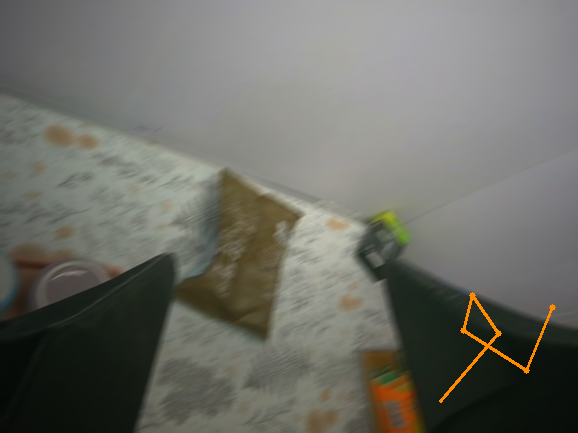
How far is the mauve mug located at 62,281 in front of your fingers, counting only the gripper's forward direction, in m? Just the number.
0.111
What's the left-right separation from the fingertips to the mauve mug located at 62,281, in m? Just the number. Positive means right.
-0.240
